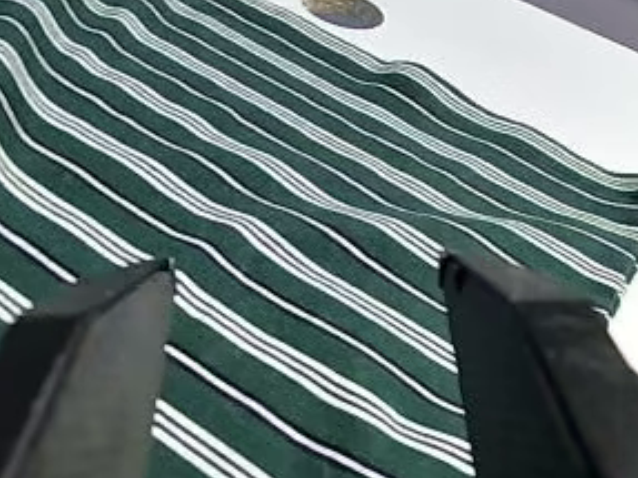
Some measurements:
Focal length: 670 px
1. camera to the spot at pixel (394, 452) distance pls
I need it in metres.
0.194
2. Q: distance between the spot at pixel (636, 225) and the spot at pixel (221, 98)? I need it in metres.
0.197
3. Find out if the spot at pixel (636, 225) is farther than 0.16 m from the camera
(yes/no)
Yes
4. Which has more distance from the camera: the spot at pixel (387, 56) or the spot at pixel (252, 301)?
spot at pixel (387, 56)
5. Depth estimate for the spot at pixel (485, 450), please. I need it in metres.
0.085
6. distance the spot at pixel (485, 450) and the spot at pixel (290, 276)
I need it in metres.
0.151
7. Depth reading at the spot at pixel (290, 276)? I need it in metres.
0.232
